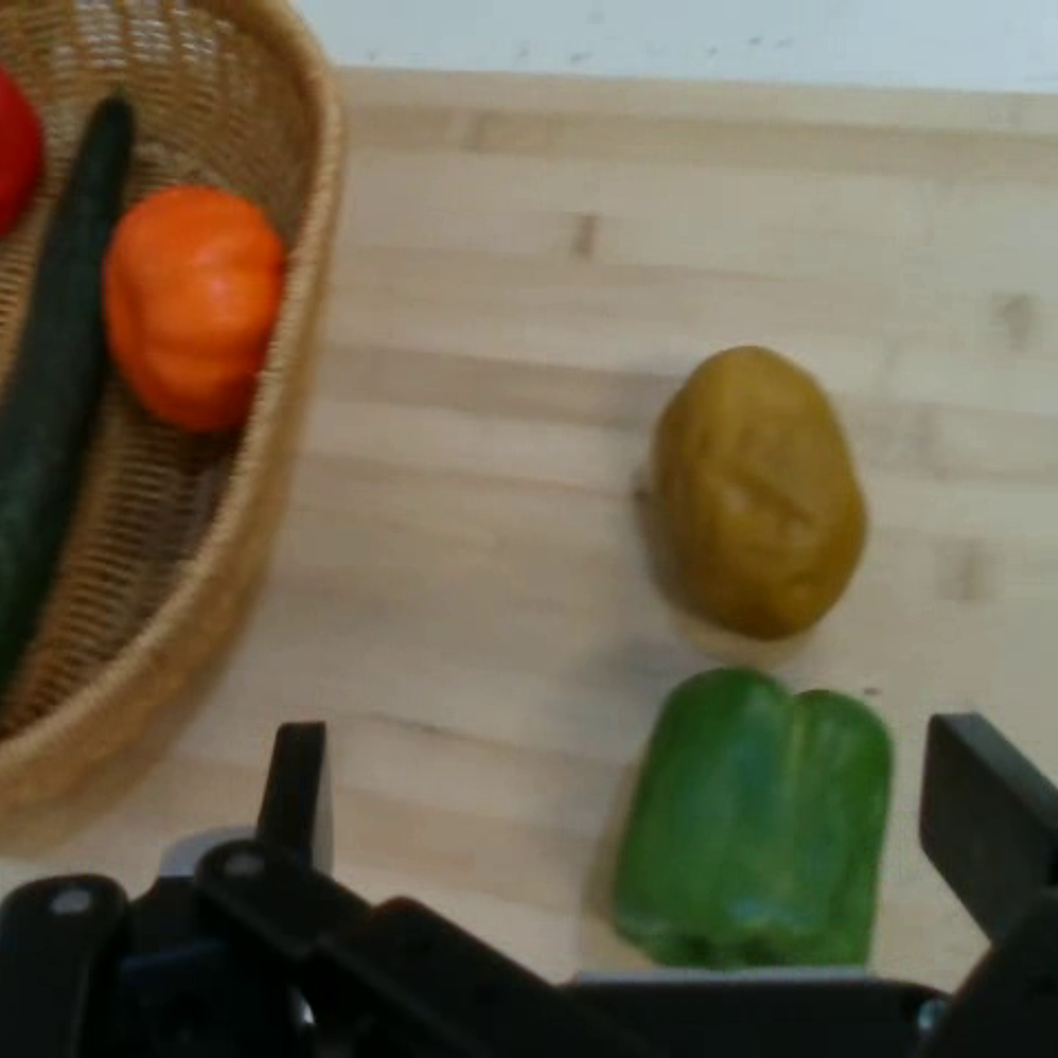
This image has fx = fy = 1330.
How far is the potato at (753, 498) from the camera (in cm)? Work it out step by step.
Physical span ≈ 8.9 cm
Edge pixels: (708, 358), (796, 633)
Span in pixels = √((796 − 708)² + (633 − 358)²) = 289 px
Depth = focal length × physical span ÷ span in pixels = 1330 × 8.9 ÷ 289 = 41.0 cm
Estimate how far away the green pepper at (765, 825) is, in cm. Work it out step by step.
Physical span ≈ 6.6 cm
Edge pixels: (628, 806), (883, 842)
Span in pixels = √((883 − 628)² + (842 − 806)²) = 258 px
Depth = focal length × physical span ÷ span in pixels = 1330 × 6.6 ÷ 258 = 34.0 cm
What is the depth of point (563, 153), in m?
0.53
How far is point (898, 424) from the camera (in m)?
0.45
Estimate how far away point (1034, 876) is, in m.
0.14
